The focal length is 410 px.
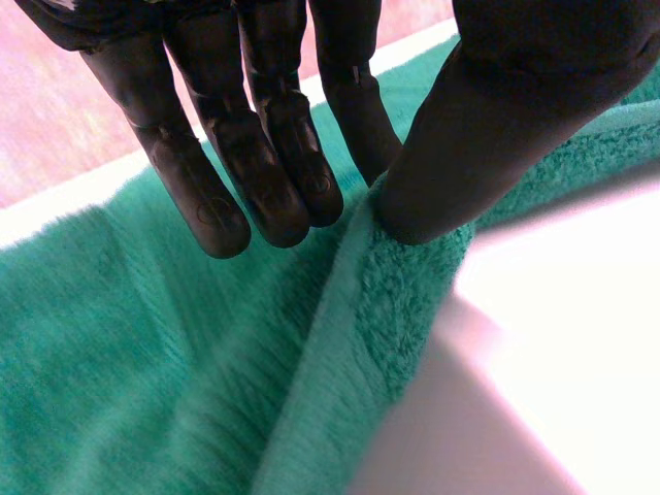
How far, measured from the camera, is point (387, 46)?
26.46 inches

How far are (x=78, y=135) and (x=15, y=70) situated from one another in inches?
3.90

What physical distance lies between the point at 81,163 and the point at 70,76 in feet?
0.385

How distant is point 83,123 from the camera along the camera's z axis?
0.569 meters

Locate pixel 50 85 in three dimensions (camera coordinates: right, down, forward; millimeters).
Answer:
(-377, -223, 538)

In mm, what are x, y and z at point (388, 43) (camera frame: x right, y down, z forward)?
(97, -350, 681)

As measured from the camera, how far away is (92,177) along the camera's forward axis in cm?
56.6

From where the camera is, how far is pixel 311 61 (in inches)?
25.55

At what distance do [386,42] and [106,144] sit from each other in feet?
1.555

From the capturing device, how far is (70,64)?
0.537 m

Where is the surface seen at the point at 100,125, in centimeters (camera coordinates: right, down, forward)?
(-33.1, -18.1, 57.7)

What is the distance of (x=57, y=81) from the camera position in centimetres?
54.0

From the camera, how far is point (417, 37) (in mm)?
669

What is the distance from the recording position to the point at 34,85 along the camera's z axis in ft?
1.746

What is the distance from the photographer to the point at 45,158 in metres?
0.569
